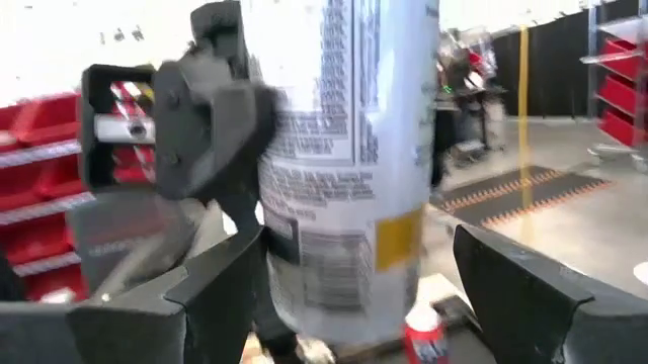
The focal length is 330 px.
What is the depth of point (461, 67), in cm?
466.3
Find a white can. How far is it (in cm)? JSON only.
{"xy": [342, 52], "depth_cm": 8.0}
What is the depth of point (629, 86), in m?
3.093
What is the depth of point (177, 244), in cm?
120.3
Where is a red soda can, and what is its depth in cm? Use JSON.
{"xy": [426, 344], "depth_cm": 50.9}
